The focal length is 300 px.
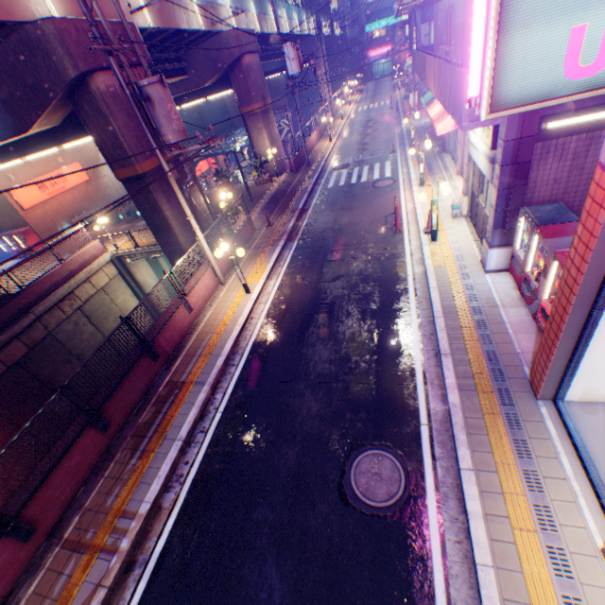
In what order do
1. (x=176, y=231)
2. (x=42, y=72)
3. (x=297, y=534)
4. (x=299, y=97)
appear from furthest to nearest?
(x=299, y=97) > (x=176, y=231) > (x=42, y=72) > (x=297, y=534)

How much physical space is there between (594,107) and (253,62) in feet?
71.1

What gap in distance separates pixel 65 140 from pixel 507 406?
17.4 metres

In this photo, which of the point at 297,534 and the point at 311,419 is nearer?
the point at 297,534

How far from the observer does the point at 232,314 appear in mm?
11273

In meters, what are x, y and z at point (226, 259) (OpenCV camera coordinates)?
(-3.47, -1.96, 13.79)

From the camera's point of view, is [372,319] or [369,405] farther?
[372,319]

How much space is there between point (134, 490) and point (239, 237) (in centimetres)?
1110

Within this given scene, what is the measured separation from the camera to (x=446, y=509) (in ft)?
17.5

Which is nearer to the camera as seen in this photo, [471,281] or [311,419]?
[311,419]

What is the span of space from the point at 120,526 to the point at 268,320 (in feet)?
21.4

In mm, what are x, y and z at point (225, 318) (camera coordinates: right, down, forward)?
(-2851, 577, 11195)

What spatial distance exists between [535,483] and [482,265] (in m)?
6.53

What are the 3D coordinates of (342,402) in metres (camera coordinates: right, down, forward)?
(1.00, 2.48, 7.52)

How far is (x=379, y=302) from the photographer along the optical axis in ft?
32.9

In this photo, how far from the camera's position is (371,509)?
5641mm

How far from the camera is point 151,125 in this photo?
9375 mm

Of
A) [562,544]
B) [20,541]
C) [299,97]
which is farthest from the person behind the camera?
[299,97]

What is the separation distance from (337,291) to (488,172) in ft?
18.8

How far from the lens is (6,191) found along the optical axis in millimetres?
4668

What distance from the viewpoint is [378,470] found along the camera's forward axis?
6.12 meters

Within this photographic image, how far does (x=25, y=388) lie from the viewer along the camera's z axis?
15.1 meters

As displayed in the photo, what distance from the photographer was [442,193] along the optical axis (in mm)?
10148
